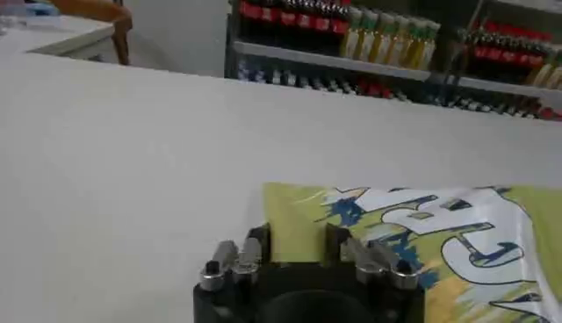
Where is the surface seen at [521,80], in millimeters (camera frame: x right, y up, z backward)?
(1191, 422, -1431)

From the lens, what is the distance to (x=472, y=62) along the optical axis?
1.355 meters

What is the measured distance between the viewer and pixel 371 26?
1.221 metres

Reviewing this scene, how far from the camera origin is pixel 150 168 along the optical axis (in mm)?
283

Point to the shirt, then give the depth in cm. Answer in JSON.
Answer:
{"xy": [422, 228], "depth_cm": 26.3}

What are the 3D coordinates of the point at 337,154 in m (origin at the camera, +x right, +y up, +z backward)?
(0.071, 0.014, -0.368)

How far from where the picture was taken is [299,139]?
387mm

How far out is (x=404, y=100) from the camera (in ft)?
4.650

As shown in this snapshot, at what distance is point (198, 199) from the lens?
10.03 inches

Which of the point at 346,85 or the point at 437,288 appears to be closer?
the point at 437,288

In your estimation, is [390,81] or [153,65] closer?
[390,81]

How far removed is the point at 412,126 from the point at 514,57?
128.9cm

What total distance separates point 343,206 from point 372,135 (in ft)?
0.652

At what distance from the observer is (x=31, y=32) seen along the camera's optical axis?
0.608 meters

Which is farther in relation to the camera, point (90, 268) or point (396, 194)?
point (396, 194)

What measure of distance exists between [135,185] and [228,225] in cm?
9.5

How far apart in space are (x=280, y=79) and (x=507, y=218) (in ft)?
3.830

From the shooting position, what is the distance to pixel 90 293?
170 mm
